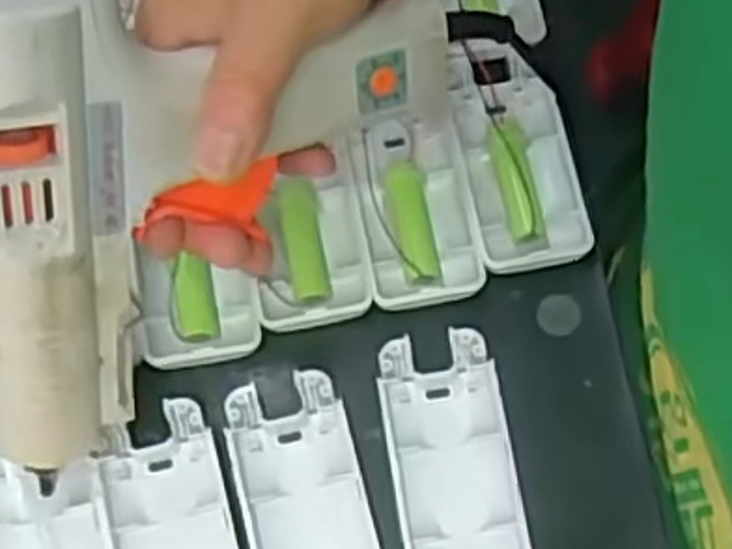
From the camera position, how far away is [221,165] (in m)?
0.34

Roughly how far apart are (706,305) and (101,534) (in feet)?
0.77

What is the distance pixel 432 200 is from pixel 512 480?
122 mm

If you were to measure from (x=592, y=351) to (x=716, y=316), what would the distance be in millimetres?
120

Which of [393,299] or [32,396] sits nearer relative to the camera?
[32,396]

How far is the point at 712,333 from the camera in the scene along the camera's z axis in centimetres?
32.0

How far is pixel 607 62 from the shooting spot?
1.28m

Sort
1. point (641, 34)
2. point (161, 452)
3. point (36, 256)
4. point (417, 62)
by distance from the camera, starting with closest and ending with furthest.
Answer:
point (36, 256) < point (417, 62) < point (161, 452) < point (641, 34)

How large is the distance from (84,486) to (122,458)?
1.7 centimetres

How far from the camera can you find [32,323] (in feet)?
1.18

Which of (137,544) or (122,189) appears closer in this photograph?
(122,189)

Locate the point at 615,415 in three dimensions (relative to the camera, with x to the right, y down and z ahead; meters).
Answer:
(0.098, 0.056, 0.431)

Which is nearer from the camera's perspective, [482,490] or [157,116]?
[157,116]

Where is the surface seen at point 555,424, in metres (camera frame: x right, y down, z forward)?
(0.074, 0.059, 0.428)

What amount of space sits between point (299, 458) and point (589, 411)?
0.376 feet

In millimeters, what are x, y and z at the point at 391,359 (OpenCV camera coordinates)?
(10, 33, 428)

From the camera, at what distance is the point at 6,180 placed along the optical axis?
1.100 ft

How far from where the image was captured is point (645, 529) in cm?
41.6

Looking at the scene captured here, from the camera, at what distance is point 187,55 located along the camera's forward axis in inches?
14.20

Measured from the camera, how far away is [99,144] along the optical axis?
1.133 ft

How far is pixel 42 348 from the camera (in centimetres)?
36.5

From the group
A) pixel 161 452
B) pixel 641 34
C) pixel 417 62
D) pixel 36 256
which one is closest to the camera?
pixel 36 256

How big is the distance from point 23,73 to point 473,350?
0.20 m
